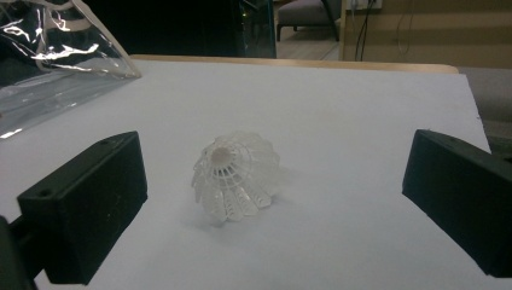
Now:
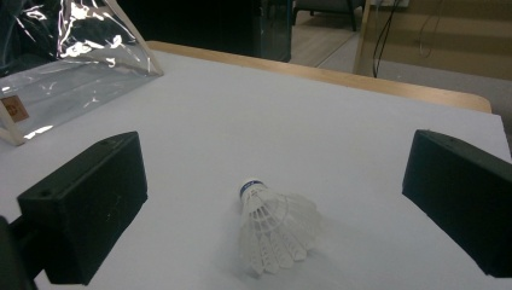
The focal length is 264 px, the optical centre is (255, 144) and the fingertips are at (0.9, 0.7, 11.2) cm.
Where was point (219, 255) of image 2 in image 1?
[183, 212]
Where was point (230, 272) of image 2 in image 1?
[193, 225]
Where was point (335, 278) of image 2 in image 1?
[299, 218]
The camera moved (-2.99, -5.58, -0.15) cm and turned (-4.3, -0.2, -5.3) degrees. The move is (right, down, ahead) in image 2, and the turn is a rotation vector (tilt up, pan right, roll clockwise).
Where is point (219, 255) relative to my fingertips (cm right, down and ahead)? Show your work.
Match in image 1: (183, 212)
Lens distortion: small
Corrected for the turn = (183, 212) rotated by (4.3, 0.2, 5.3) degrees = (180, 184)
Parallax in y = 184 - 255 = -71 px
Pixels from centre = 184 - 144 = 40 px
Depth = (focal length · move down - pixels from centre · move ahead) / parallax = (264 · (-5.58) - 40 · (-0.15)) / (-71) = (-1473.12 - (-6)) / (-71) = -1467.12 / (-71) = 20.7 cm
Right of the camera = (x - centre x) · depth / focal length = (219 - 255) · 20.7 / 264 = -2.8 cm
Down from the camera = (y - centre y) · depth / focal length = (255 - 144) · 20.7 / 264 = 8.7 cm
Offset = (right, down, depth) - fingertips = (-2.8, 8.7, 20.7) - (0.9, 0.7, 11.2) = (-3.7, 8.0, 9.5) cm
Between the fingers? no
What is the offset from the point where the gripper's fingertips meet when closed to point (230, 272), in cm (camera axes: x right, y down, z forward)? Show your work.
Match in image 1: (193, 225)
Lens distortion: small
Corrected for the turn = (193, 225) rotated by (4.3, 0.2, 5.3) degrees = (189, 198)
Parallax in y = 198 - 272 = -74 px
Pixels from centre = 198 - 144 = 54 px
Depth = (focal length · move down - pixels from centre · move ahead) / parallax = (264 · (-5.58) - 54 · (-0.15)) / (-74) = (-1473.12 - (-8.1)) / (-74) = -1465.02 / (-74) = 19.8 cm
Right of the camera = (x - centre x) · depth / focal length = (230 - 255) · 19.8 / 264 = -1.9 cm
Down from the camera = (y - centre y) · depth / focal length = (272 - 144) · 19.8 / 264 = 9.6 cm
Offset = (right, down, depth) - fingertips = (-1.9, 9.6, 19.8) - (0.9, 0.7, 11.2) = (-2.8, 8.9, 8.6) cm
Between the fingers? no
